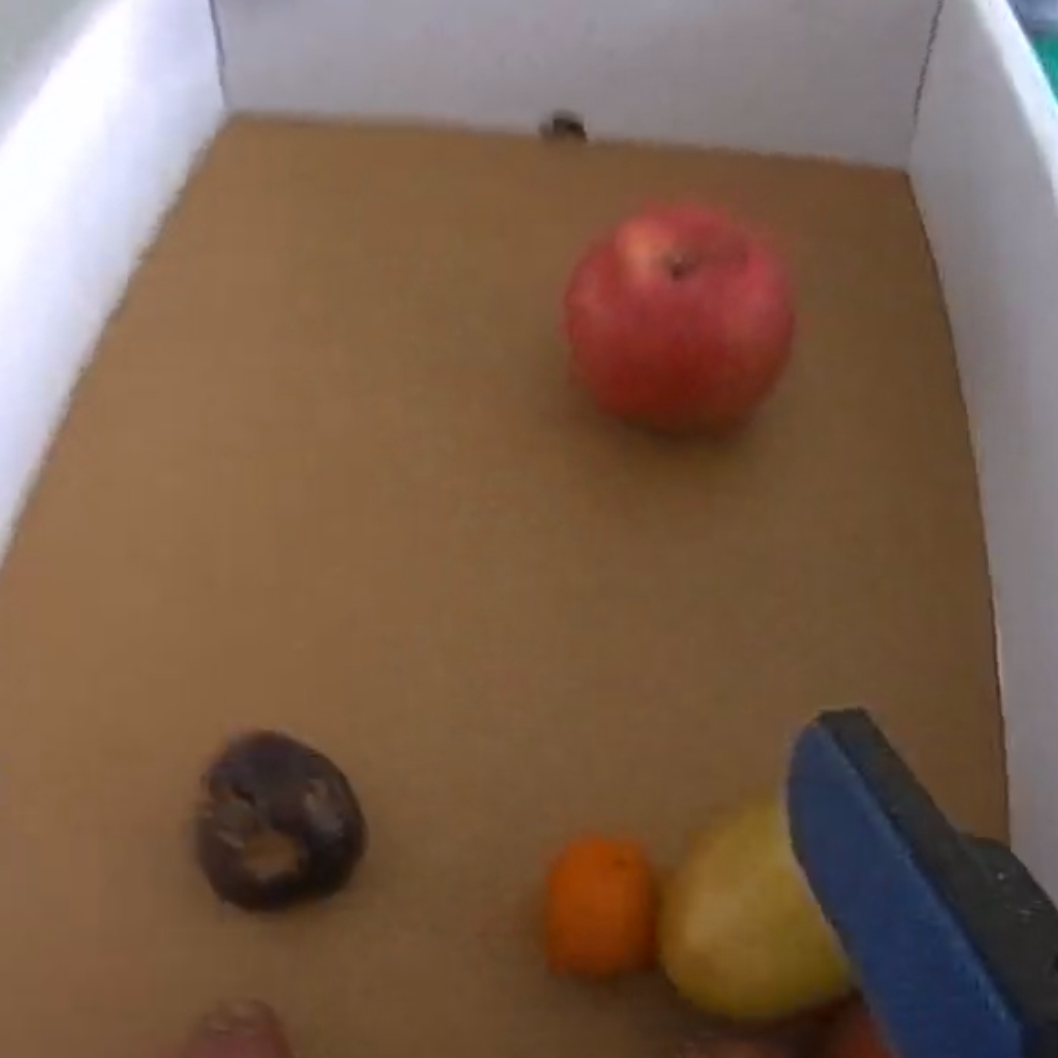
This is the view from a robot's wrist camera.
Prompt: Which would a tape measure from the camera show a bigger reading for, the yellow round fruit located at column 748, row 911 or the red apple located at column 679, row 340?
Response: the red apple

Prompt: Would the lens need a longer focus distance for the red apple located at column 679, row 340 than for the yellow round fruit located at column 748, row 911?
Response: yes

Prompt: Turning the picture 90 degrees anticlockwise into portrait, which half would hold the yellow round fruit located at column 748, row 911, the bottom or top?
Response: top

